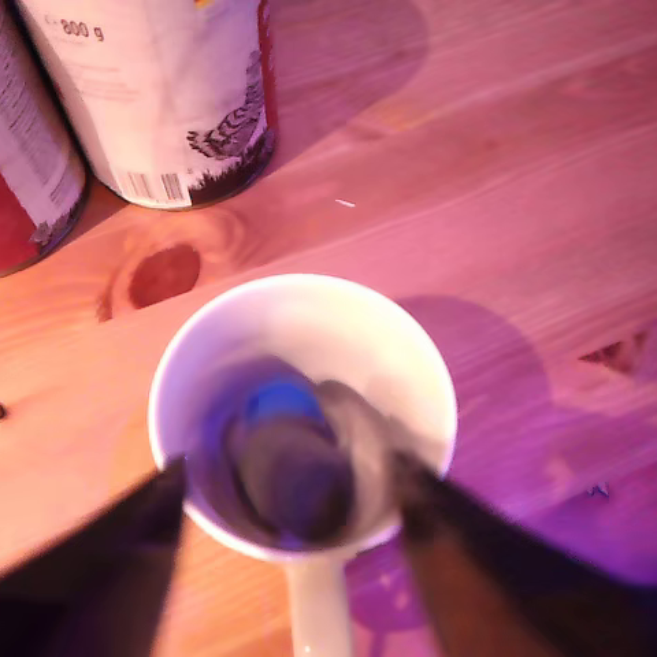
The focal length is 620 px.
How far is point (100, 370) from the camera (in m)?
0.263
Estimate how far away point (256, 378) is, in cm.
21.1
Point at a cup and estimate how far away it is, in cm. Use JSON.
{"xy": [318, 327], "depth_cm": 19.6}
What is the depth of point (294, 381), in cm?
21.0
